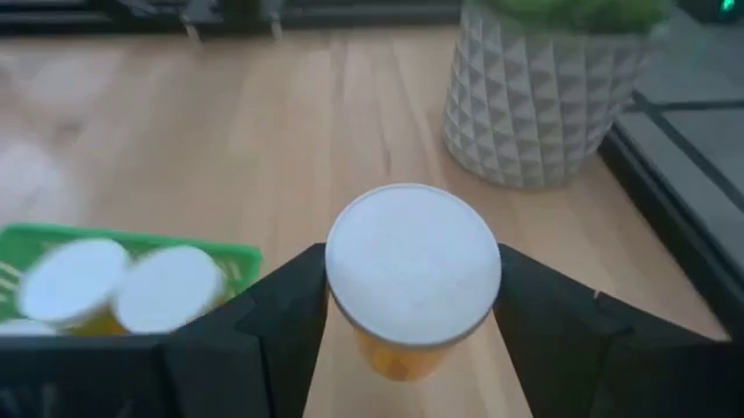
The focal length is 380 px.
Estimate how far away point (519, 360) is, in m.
0.087
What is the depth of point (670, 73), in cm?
221.2
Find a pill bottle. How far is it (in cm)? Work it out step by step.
Position in the image: (413, 285)
Opposite edges: (373, 189), (453, 345)
Span in the image = sqrt((453 - 373)**2 + (345 - 189)**2) = 175 px
True span ~ 4.6 cm
Distance = focal length * true span / span in the image = 380 * 4.6 / 175 = 10.0 cm
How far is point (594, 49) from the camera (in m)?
0.215
